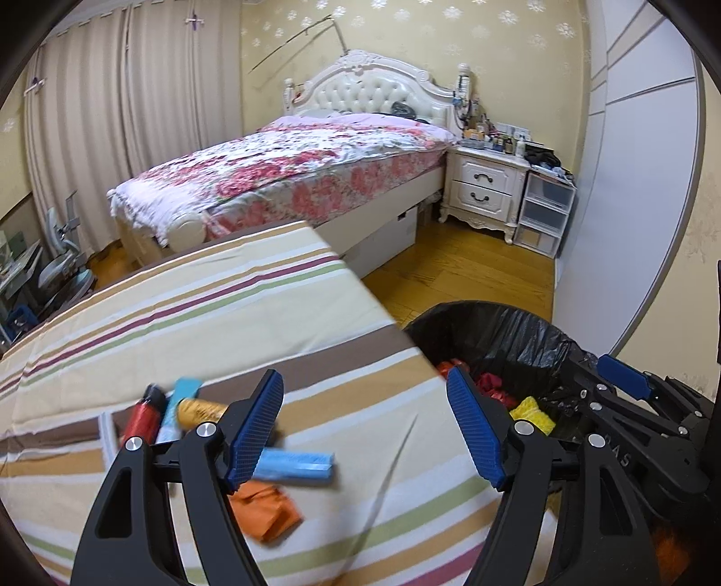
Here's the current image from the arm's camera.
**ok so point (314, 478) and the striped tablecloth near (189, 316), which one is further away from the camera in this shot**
the striped tablecloth near (189, 316)

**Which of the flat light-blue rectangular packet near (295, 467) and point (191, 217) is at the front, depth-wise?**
the flat light-blue rectangular packet near (295, 467)

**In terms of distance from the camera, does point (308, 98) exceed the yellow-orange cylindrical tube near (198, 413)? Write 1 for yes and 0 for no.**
1

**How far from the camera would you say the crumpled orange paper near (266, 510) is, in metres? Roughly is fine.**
around 0.11 metres

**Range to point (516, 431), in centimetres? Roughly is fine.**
around 7 centimetres

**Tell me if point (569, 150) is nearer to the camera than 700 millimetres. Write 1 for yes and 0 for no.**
0

